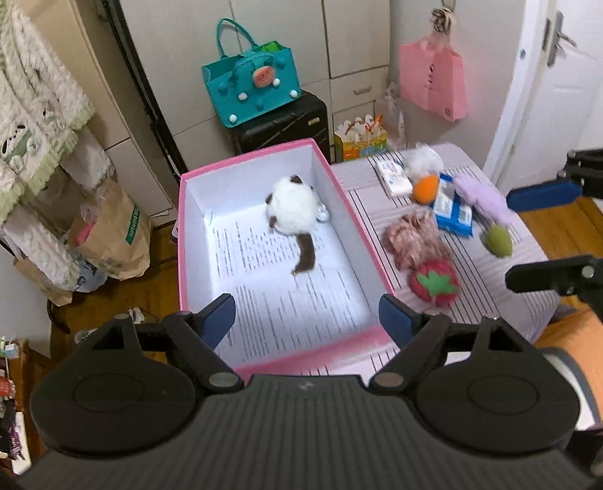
<question>Give a pixel on a brownish fuzzy toy, and its distance along the optical axis in meters.</question>
<answer>[413, 238], 0.359 meters</answer>
<question>Give the pixel coordinates of the pink bag.</question>
<answer>[433, 83]</answer>
<question>Can you see a striped table? Reply YES or NO.</question>
<answer>YES.</answer>
<question>Check whether the distance from the camera to the spot at [236, 78] exceeds 0.4 meters. Reply YES or NO.</question>
<answer>YES.</answer>
